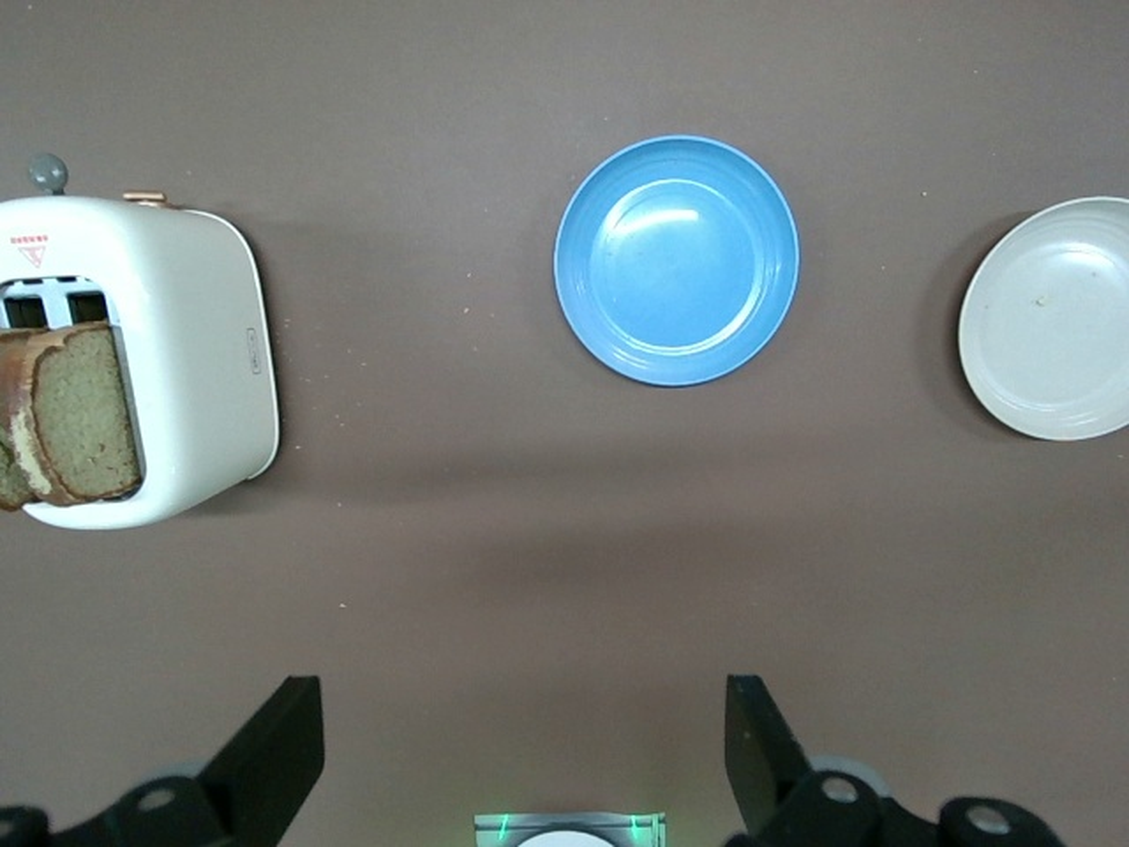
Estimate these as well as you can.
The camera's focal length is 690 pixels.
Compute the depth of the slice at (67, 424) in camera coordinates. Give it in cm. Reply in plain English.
The camera is separated from the slice at (67, 424) by 40.4cm.
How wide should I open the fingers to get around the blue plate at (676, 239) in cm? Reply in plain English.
The width across the blue plate at (676, 239) works out to 19.7cm.
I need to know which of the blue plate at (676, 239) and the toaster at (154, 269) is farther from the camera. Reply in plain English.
When the blue plate at (676, 239) and the toaster at (154, 269) are compared by camera distance, the farther is the blue plate.
